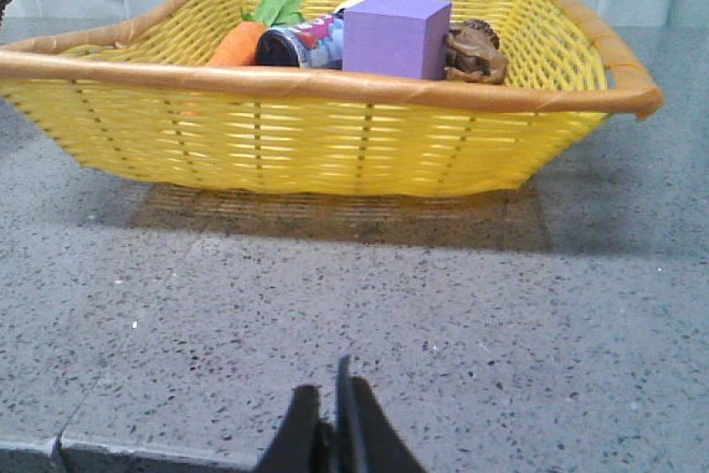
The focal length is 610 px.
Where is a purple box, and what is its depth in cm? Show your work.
Location: (395, 34)
Edge pixels: (344, 29), (443, 40)
Apparent size = √((443 - 344)² + (40 - 29)²) = 100 px
Real size ≈ 7.0 cm
Distance from the camera = focal length × real size / apparent size = 610 × 7.0 / 100 = 42.7 cm
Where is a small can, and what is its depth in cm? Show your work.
Location: (309, 44)
Edge pixels: (260, 37), (341, 41)
Apparent size = √((341 - 260)² + (41 - 37)²) = 81 px
Real size ≈ 6.0 cm
Distance from the camera = focal length × real size / apparent size = 610 × 6.0 / 81 = 45.2 cm
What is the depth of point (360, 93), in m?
0.236
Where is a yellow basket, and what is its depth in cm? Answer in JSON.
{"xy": [124, 96], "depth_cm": 25.4}
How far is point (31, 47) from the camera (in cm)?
30.6
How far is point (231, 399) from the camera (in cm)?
20.6
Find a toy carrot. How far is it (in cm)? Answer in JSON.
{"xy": [279, 6], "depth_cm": 51.0}
